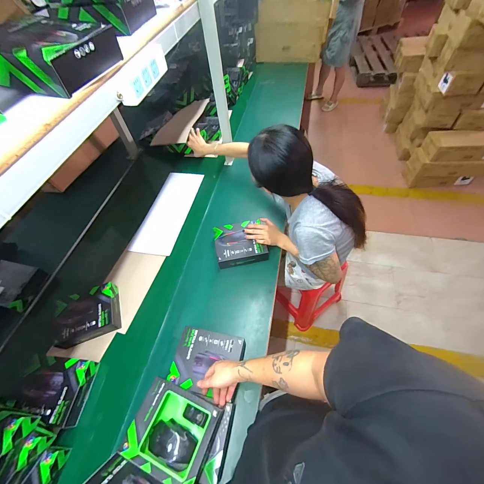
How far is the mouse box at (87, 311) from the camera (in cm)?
79.4
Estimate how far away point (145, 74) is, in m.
0.49
